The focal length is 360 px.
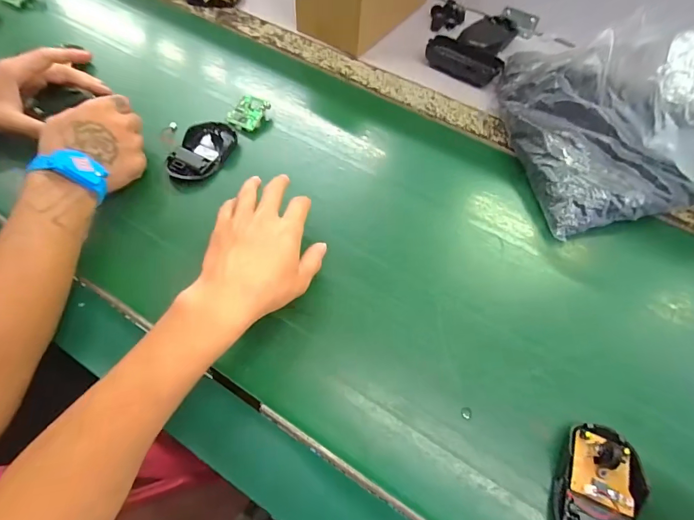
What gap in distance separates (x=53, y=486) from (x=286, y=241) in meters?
0.210

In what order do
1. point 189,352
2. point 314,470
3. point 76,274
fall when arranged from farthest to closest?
point 76,274 > point 314,470 > point 189,352

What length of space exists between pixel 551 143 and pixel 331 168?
0.830 feet

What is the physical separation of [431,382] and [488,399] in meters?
0.051

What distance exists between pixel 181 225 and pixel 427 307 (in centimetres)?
27.9

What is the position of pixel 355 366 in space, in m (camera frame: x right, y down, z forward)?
(0.008, 0.096, 0.325)

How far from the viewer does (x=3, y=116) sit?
41.1 centimetres

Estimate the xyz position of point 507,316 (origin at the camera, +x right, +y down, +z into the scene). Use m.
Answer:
(0.152, 0.054, 0.345)

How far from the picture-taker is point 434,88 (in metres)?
0.516

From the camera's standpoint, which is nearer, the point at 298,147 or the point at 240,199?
the point at 240,199

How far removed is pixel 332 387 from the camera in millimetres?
317

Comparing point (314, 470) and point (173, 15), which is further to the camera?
point (173, 15)

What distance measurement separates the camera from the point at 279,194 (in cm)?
34.3

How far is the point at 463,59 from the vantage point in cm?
53.2

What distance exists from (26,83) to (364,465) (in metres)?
0.554

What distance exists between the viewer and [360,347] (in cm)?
33.3

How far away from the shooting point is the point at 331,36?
0.539 meters

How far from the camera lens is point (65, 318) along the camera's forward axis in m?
0.326

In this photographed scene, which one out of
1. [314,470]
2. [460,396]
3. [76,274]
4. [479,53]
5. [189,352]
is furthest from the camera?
[479,53]

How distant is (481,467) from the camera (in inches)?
11.42

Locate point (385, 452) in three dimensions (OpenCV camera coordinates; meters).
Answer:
(0.031, 0.156, 0.294)

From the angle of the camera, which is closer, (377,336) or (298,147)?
(377,336)

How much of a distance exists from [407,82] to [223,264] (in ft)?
1.312
